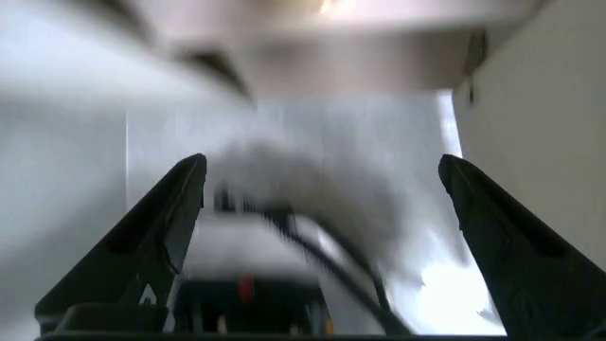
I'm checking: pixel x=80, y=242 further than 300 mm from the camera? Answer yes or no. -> Yes.
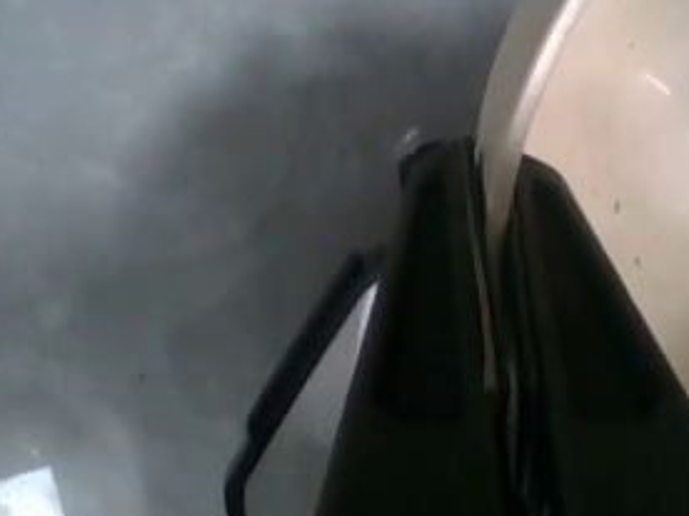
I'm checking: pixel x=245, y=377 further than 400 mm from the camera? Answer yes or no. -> Yes.
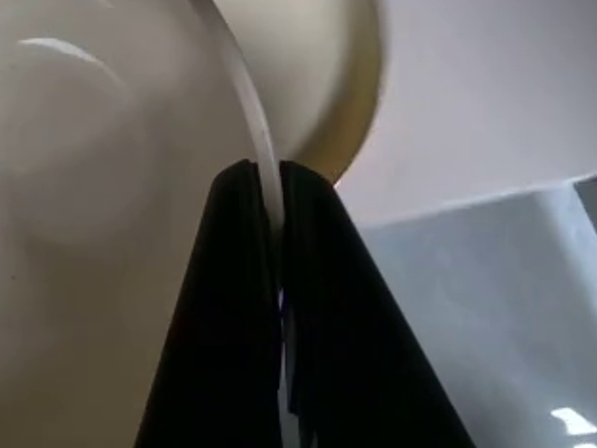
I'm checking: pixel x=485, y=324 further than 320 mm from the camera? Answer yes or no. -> Yes.
